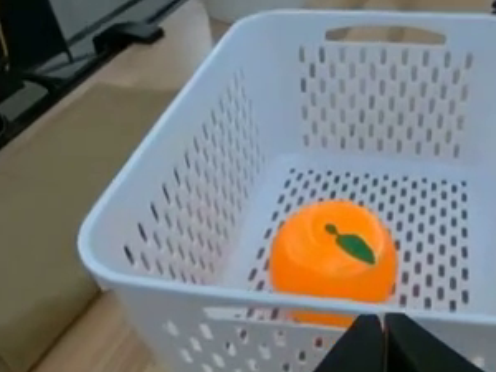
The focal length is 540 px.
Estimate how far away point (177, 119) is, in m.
0.21
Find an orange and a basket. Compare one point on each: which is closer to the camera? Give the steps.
Orange: at (331, 248), depth: about 19.8 cm
Basket: at (415, 128), depth: about 29.6 cm
Depths: 19.8 < 29.6
Closer to the camera: orange
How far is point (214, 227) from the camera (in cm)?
24.5
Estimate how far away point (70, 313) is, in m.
0.23
